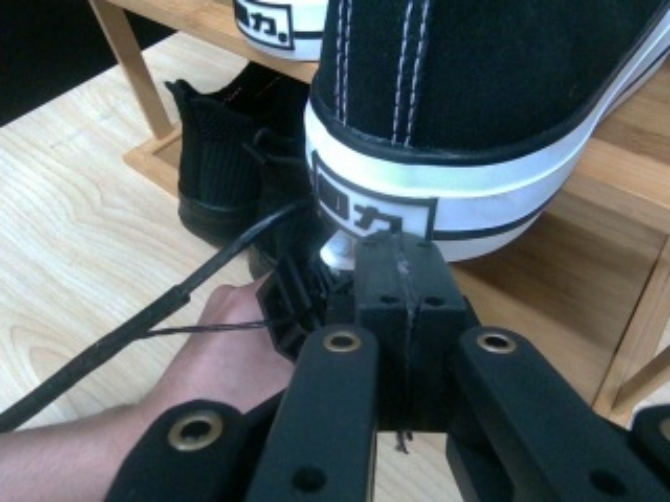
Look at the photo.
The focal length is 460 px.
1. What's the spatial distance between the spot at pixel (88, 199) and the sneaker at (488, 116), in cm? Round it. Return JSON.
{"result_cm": 41}
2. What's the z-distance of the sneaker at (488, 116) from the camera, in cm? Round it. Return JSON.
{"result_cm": 12}
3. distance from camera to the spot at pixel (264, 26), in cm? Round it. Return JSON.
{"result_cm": 18}
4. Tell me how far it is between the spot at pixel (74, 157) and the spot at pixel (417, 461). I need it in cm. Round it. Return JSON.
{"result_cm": 43}
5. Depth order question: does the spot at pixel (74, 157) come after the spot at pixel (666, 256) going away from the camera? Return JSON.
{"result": true}
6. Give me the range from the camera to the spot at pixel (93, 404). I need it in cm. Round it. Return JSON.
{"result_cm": 30}
